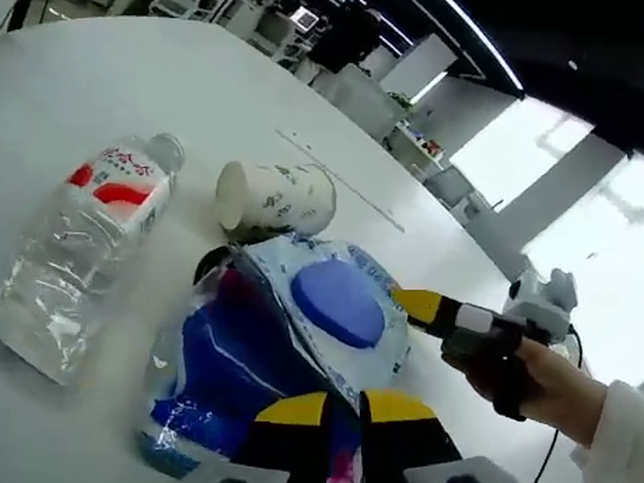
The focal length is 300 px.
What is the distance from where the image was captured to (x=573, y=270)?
74.07 inches

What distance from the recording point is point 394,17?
4.598 metres

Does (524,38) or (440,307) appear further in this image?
(524,38)

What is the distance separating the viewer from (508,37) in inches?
110.52

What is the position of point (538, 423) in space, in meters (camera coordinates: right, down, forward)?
(0.463, 0.390, 0.418)

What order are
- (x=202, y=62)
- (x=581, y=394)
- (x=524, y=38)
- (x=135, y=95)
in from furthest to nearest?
(x=524, y=38), (x=202, y=62), (x=135, y=95), (x=581, y=394)

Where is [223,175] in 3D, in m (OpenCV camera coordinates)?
(-0.079, -0.053, 0.224)

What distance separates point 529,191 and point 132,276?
11.651ft

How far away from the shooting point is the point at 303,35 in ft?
9.188

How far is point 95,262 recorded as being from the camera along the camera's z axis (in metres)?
0.090

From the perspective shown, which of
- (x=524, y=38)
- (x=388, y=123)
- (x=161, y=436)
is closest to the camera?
(x=161, y=436)

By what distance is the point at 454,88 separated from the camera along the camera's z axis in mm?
5487

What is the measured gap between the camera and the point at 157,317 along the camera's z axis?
0.145m

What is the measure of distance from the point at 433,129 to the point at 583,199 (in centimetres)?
363.4

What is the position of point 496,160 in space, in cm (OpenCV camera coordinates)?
(237.3, -116.9, 346.5)

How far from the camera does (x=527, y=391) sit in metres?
0.196

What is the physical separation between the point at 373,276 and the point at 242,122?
0.278 m

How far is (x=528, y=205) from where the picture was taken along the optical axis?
2615 millimetres

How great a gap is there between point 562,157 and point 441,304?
3.558 meters

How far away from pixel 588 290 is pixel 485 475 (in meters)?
2.705

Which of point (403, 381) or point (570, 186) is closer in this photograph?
point (403, 381)

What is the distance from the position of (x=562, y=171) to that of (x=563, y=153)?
1.212 feet
